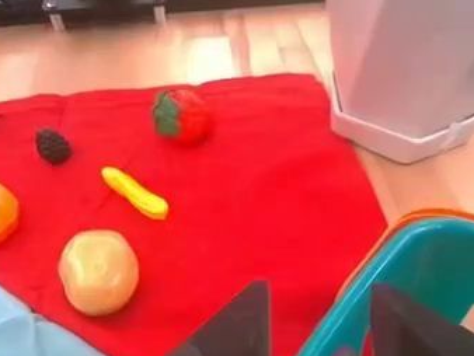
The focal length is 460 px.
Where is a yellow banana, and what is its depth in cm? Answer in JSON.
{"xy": [153, 206], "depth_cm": 31.3}
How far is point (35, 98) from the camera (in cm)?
39.3
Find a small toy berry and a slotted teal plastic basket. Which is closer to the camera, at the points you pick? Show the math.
Small toy berry: pixel (53, 147), depth ≈ 34.1 cm
Slotted teal plastic basket: pixel (459, 261), depth ≈ 21.0 cm
Comparison: 21.0 < 34.1
Answer: slotted teal plastic basket
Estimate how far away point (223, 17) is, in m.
0.496
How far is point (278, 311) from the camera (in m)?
0.271
